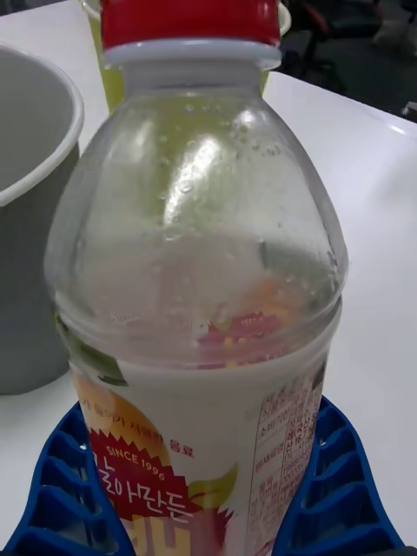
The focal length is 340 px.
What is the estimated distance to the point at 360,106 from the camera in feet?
2.364

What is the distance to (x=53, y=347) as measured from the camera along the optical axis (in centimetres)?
27.8

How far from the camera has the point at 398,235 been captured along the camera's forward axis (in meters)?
0.493

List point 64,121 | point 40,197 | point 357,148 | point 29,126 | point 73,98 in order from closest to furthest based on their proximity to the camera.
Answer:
point 40,197 < point 73,98 < point 64,121 < point 29,126 < point 357,148

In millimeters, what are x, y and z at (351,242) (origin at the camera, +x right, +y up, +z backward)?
(202, 52, -477)

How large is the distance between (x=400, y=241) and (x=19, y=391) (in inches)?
19.96

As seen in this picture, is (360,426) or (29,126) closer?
(29,126)

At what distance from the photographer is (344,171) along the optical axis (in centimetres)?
57.4

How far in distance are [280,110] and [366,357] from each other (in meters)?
0.522

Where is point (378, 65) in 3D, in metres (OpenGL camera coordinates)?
(1.321, 1.655, -2.611)

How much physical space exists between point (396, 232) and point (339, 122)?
29.7 centimetres

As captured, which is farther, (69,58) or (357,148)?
(69,58)

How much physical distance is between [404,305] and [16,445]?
17.42 inches

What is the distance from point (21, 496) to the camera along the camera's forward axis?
0.271m

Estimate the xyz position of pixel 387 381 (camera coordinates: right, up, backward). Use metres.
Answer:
(0.191, -0.108, -0.359)

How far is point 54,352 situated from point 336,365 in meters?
0.280

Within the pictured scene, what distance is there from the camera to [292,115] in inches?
26.39

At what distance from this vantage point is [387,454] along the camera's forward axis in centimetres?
31.6

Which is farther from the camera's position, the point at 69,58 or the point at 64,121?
the point at 69,58

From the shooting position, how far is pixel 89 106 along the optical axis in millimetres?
626

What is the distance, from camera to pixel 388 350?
1.251ft

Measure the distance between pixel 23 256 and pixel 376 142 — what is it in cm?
66.4

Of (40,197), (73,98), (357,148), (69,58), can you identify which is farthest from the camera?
(69,58)
